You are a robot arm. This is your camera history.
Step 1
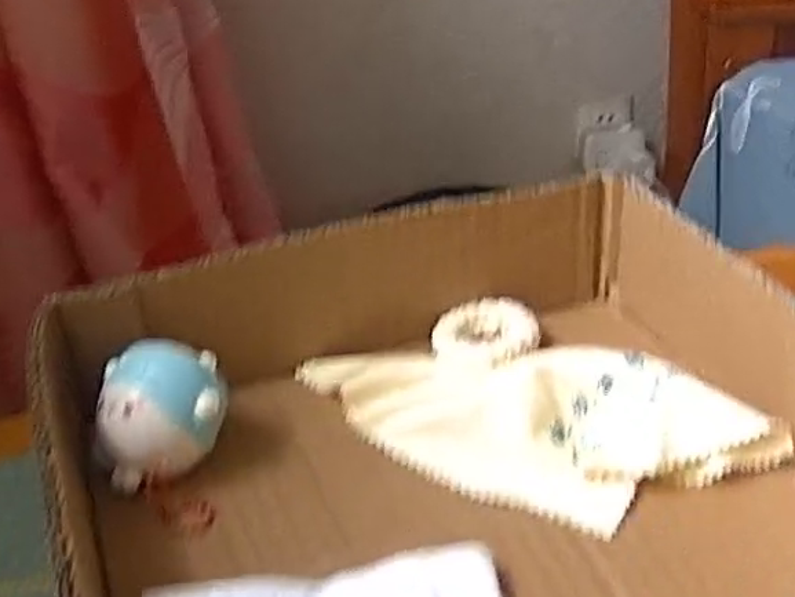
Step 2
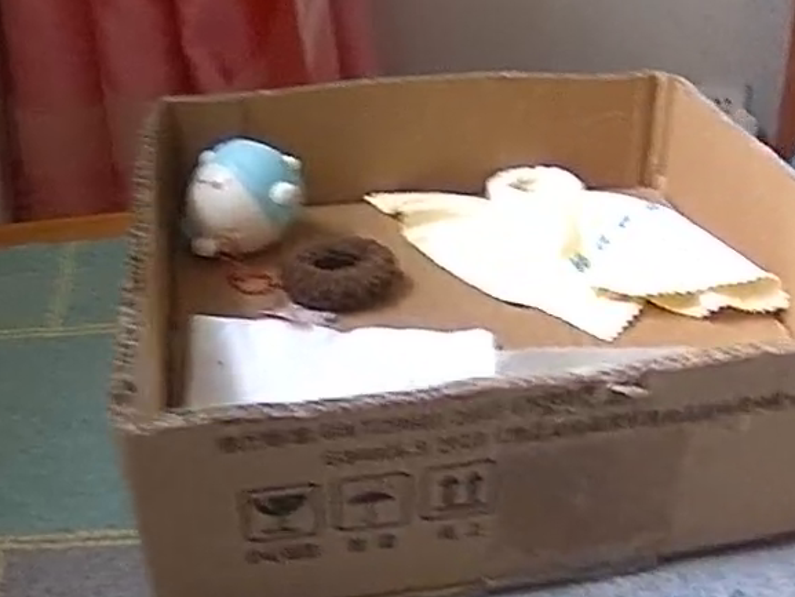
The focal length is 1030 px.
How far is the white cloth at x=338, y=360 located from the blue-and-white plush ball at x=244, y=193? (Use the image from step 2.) 10.2 cm
